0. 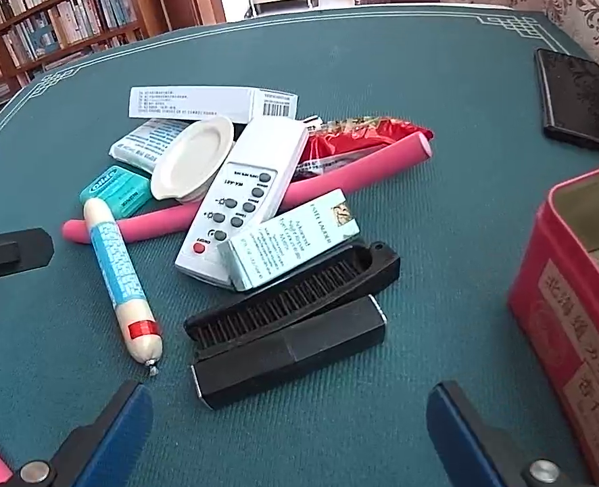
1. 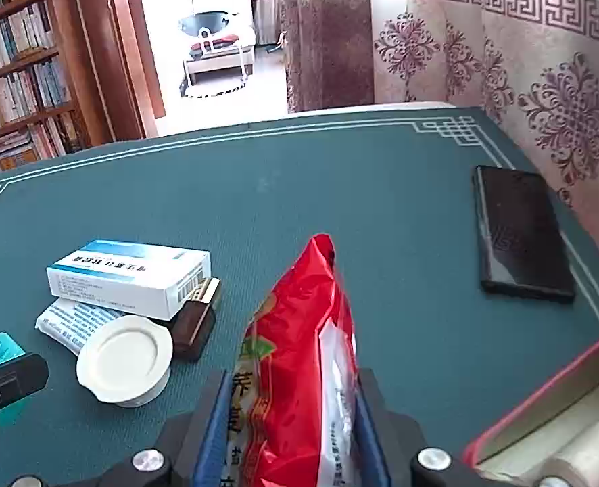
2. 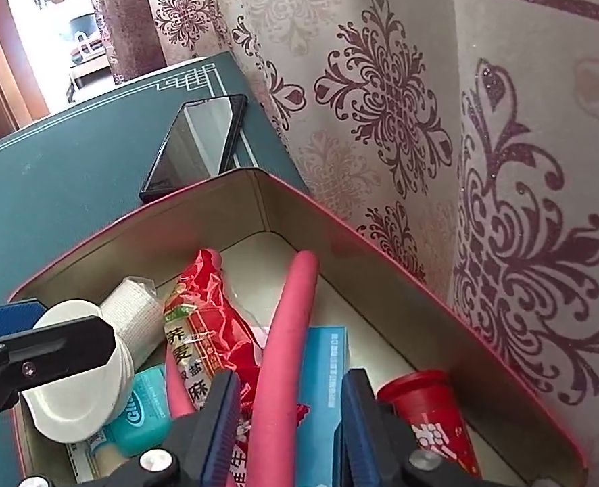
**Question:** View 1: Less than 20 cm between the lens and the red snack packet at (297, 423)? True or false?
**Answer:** True

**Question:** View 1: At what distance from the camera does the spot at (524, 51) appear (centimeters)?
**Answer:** 36.9

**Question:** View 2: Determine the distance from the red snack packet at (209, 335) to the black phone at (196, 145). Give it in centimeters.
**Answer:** 24.5

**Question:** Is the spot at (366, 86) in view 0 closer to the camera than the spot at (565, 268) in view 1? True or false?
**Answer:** False

